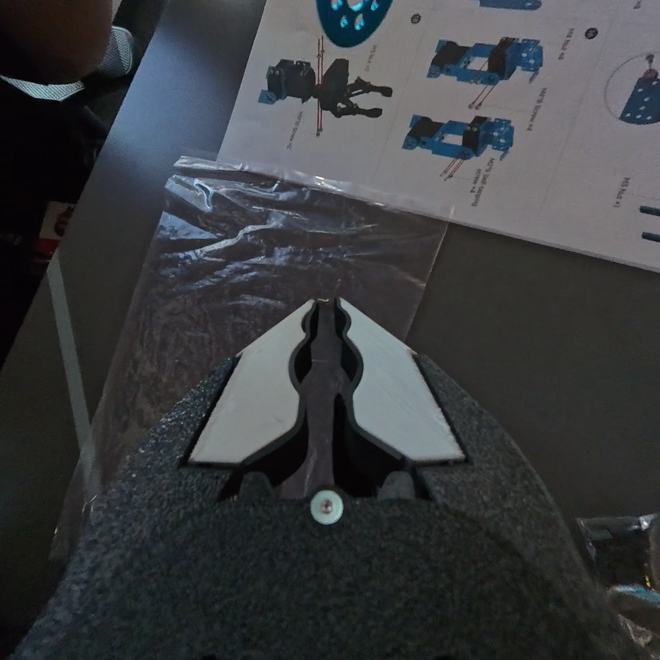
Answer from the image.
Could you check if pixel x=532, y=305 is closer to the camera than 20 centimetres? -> yes
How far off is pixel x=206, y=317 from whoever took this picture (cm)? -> About 17.6 centimetres.
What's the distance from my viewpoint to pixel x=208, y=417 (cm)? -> 7.4 centimetres.
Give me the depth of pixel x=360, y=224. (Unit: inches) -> It's about 6.2 inches away.
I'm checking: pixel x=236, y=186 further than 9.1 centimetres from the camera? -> yes
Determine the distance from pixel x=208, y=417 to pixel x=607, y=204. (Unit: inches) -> roughly 7.5 inches
